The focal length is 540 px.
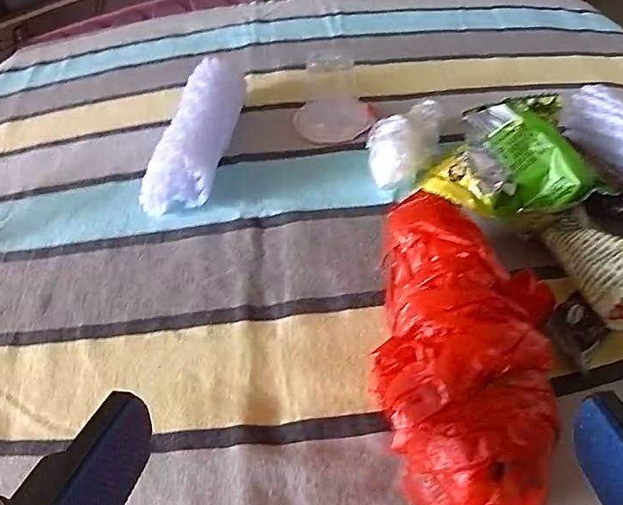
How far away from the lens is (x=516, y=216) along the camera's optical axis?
0.664 ft

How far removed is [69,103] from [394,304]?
1.002 ft

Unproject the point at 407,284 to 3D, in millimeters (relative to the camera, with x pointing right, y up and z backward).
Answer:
(30, -10, -164)

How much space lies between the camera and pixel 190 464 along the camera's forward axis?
16.0cm

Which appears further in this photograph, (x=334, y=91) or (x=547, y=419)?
(x=334, y=91)

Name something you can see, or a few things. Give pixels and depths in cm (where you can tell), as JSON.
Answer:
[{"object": "patterned wrapper", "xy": [606, 258], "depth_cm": 16.9}, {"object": "green snack wrapper", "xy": [524, 158], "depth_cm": 20.9}, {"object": "striped tablecloth", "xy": [198, 331], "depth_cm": 19.9}, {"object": "crumpled red plastic bag", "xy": [467, 383], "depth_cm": 12.6}, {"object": "clear cup", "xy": [330, 88]}, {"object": "clear crumpled bag", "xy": [402, 145]}]

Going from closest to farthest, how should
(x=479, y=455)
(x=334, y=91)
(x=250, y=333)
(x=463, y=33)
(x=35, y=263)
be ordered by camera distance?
(x=479, y=455) < (x=250, y=333) < (x=35, y=263) < (x=334, y=91) < (x=463, y=33)

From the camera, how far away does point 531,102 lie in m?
0.23

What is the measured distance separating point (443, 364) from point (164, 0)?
119.7 centimetres

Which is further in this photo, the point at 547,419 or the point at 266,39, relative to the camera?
the point at 266,39

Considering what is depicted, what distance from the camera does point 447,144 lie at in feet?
0.90

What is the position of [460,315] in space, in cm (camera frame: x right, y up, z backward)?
(4.1, -1.8, -14.3)

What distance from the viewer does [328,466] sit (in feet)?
0.51

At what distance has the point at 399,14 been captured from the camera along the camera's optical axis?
1.380 feet

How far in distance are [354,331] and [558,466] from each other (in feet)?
0.29

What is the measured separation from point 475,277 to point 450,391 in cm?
4.2

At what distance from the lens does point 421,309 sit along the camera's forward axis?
0.15 metres

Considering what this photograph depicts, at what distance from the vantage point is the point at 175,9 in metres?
1.03
